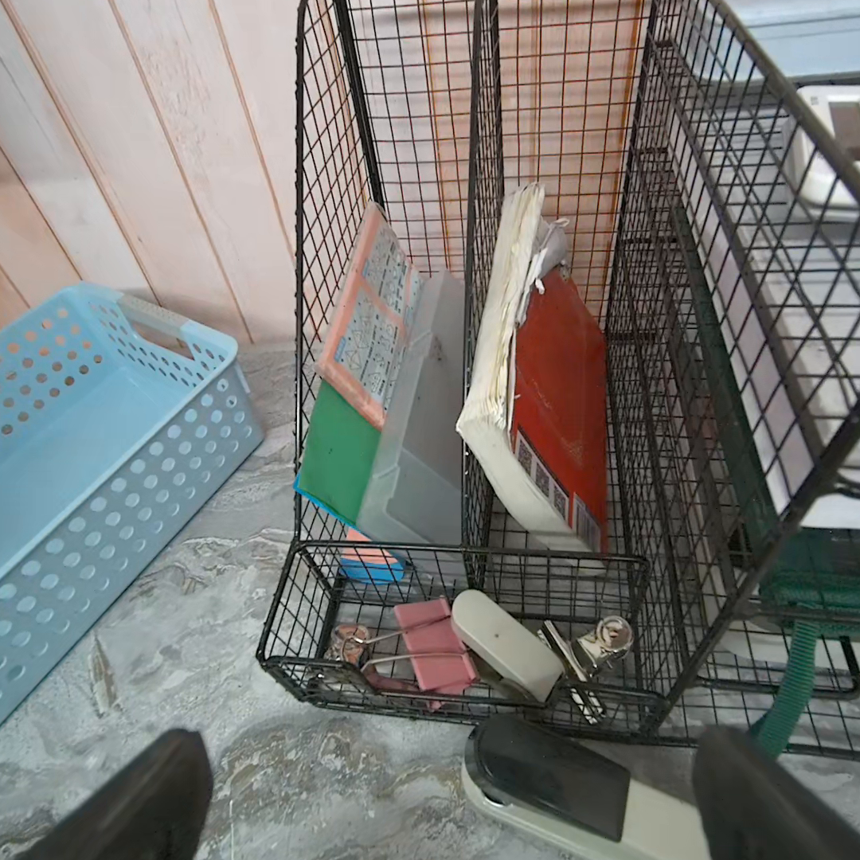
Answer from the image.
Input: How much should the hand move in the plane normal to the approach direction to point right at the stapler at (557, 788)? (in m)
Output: 0.039m to the right, 0.123m down
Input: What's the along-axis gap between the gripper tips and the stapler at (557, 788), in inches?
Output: approximately 3.0in
